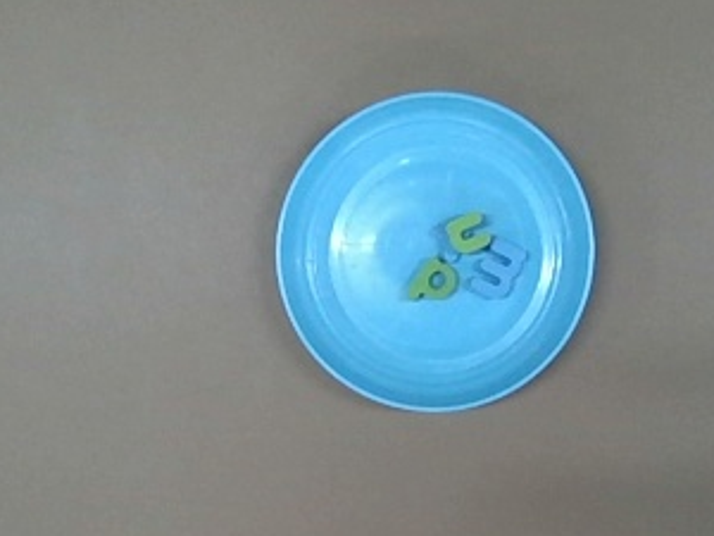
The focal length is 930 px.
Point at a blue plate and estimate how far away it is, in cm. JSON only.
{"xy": [351, 325], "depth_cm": 60.3}
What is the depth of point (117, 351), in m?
0.619
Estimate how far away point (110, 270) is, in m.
0.614
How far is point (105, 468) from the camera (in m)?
0.628
